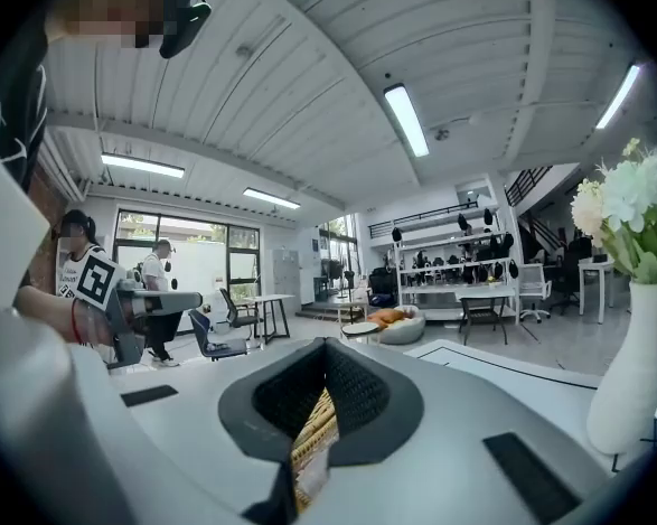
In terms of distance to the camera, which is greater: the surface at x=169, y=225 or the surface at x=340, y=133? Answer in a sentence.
Between the surface at x=169, y=225 and the surface at x=340, y=133, the one lying at greater depth is the surface at x=169, y=225.

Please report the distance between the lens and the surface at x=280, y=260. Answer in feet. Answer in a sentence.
Along the camera's viewing axis, the surface at x=280, y=260 is 14.6 feet out.

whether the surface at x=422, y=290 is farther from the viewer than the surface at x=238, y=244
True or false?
False

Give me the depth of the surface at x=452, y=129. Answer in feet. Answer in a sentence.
Relative to the camera, the surface at x=452, y=129 sits at a depth of 5.7 feet.

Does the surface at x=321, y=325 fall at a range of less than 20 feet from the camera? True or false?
True

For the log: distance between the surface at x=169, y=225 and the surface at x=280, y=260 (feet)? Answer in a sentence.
Going straight from the surface at x=169, y=225 to the surface at x=280, y=260 covers 9.3 feet.

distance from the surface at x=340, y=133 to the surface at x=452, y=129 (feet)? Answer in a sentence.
Taking depth into account, the surface at x=340, y=133 and the surface at x=452, y=129 are 5.5 feet apart.

